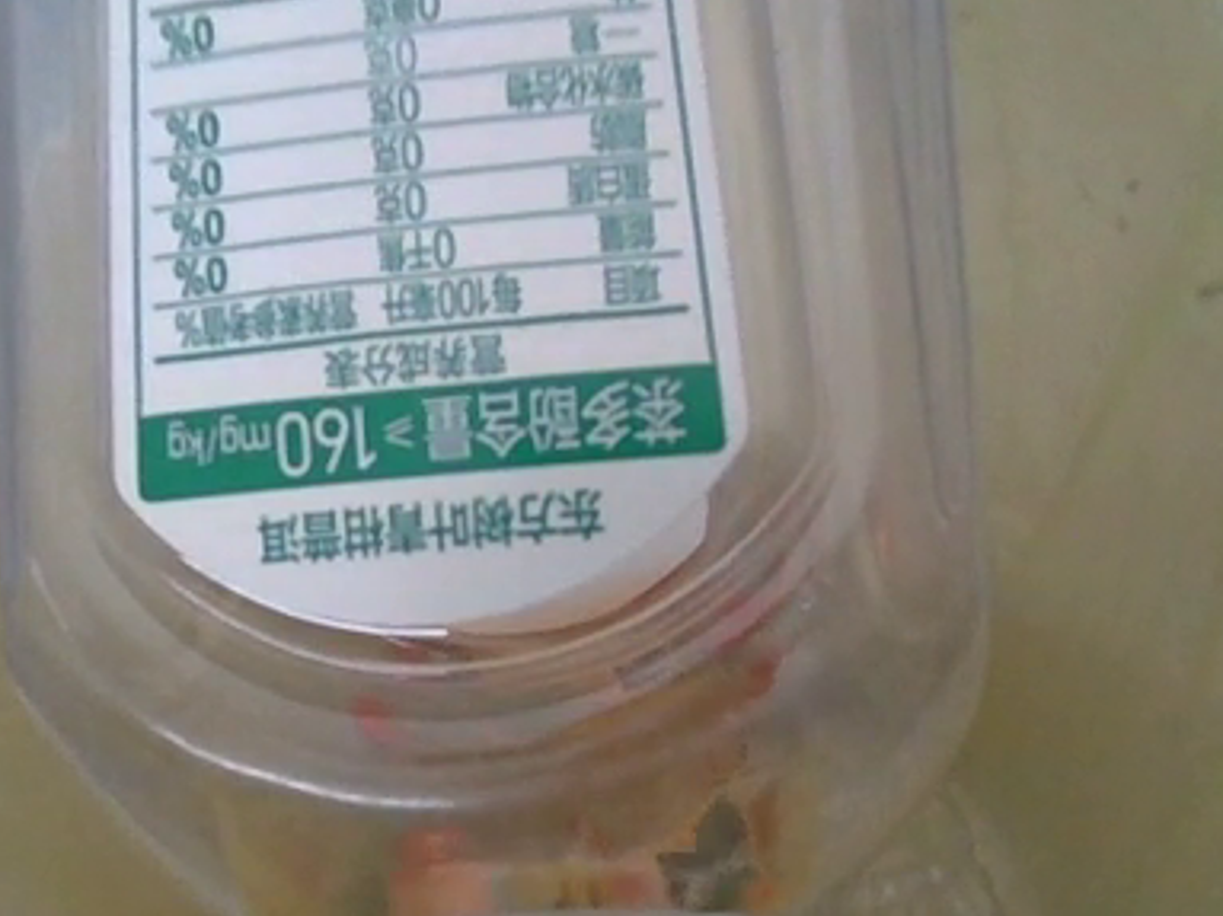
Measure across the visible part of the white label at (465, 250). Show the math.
Physical size ≈ 3.3 cm
Endpoints: (114, 253), (724, 248)
Size in pixels = √((724 - 114)² + (253 - 248)²) = 610 px
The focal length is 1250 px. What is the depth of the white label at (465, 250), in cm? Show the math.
Distance = focal length · physical size / size in pixels = 1250 · 3.3 / 610 = 6.8 cm
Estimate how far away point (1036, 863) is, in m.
0.38
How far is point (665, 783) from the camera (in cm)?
6.8
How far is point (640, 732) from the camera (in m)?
0.07
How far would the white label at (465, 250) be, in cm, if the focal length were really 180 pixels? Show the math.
Distance = focal length · physical size / size in pixels = 180 · 3.3 / 610 = 1.0 cm
